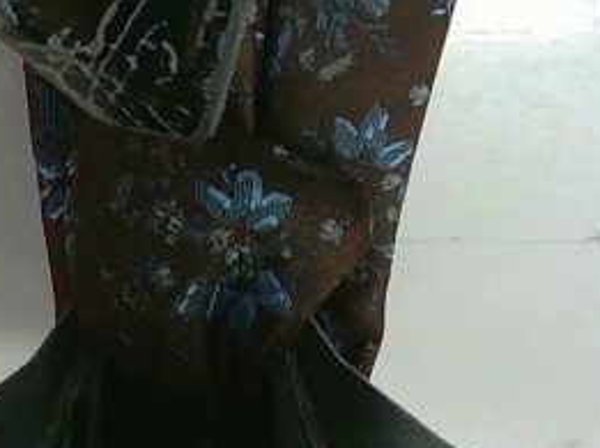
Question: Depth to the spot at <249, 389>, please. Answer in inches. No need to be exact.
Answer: 5 in.

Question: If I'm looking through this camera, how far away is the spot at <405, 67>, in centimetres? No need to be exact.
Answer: 12 cm.

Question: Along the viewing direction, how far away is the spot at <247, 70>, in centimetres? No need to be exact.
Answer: 11 cm.

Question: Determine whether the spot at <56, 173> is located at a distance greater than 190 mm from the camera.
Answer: Nope.

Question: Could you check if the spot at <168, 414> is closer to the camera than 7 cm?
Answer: Nope.

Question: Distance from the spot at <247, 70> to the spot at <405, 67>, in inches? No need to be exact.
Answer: 1 in.

